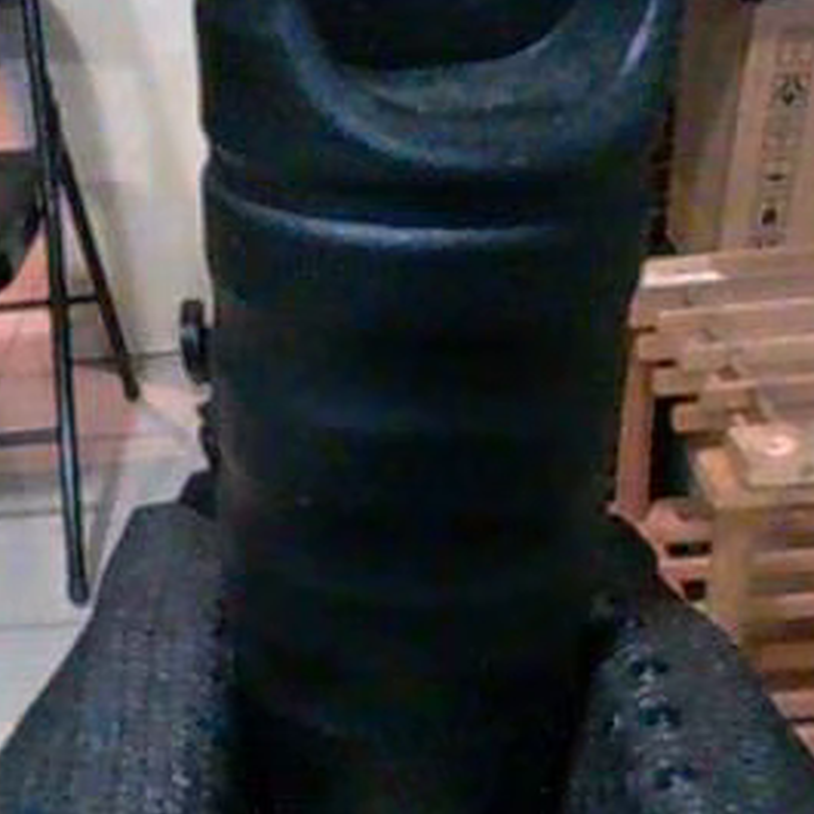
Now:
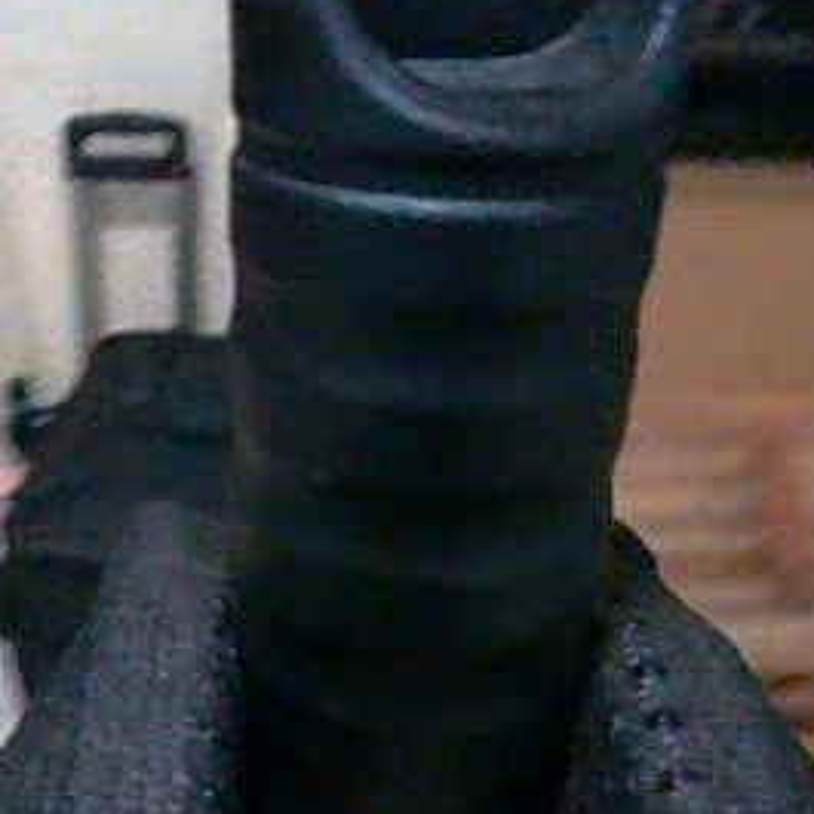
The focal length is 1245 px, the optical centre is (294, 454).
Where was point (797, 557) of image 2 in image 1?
out of view
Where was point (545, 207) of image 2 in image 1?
on the gripper
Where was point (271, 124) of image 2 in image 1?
on the gripper
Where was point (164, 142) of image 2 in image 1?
hidden
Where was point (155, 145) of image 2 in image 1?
hidden
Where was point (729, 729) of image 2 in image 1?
on the gripper
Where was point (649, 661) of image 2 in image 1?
on the gripper
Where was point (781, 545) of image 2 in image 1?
out of view
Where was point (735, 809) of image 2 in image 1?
on the gripper
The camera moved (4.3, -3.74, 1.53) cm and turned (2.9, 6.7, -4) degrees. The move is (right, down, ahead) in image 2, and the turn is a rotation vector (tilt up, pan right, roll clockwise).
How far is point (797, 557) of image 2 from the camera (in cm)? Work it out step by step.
Match in image 1: out of view, so can't triangulate
Depth: about 65.3 cm
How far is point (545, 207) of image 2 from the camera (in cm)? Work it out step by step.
Match in image 1: it moves with the camera, so can't triangulate
Depth: about 6.3 cm
